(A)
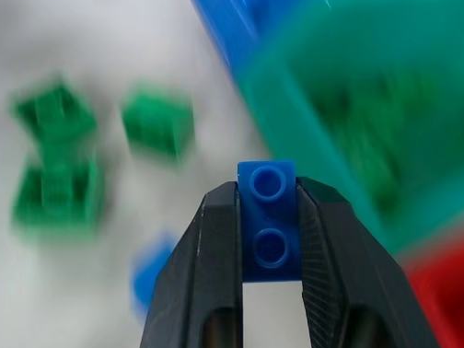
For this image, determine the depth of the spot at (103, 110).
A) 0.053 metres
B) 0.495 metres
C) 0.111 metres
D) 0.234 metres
D
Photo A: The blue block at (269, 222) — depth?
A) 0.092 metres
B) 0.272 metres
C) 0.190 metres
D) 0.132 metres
A
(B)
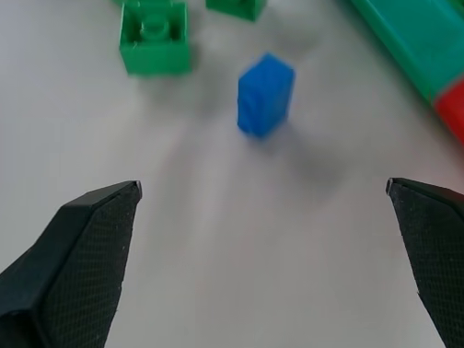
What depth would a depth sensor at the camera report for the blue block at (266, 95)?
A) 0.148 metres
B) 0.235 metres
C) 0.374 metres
A
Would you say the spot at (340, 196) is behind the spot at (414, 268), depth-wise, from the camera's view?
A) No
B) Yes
B
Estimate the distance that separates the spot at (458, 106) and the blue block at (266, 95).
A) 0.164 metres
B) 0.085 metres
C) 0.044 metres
B
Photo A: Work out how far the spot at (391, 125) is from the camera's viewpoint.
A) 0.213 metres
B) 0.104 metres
A
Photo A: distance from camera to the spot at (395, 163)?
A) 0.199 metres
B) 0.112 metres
A
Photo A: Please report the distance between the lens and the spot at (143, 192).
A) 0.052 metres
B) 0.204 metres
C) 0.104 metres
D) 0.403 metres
B
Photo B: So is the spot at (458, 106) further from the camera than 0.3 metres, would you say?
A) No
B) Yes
A
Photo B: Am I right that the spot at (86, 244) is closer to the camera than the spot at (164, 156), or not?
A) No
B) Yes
B
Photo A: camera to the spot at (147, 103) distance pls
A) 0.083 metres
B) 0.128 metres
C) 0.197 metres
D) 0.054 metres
C
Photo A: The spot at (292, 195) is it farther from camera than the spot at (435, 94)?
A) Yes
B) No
B
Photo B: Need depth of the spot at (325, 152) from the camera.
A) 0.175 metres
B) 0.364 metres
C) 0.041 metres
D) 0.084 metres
A
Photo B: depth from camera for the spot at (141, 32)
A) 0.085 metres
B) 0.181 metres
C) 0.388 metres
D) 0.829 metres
B
